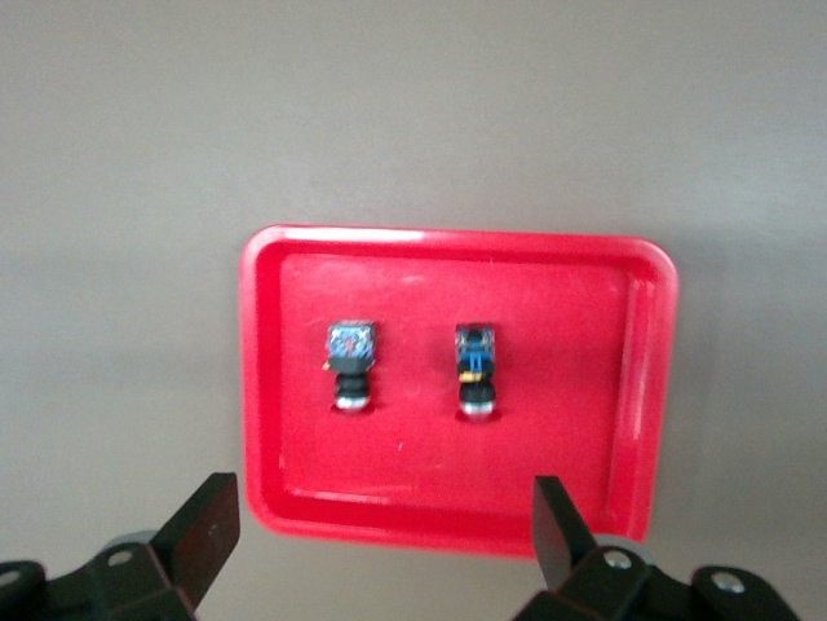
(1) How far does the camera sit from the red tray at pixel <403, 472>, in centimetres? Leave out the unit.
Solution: 44.1
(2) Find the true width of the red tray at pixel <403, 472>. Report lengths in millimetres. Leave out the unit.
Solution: 333
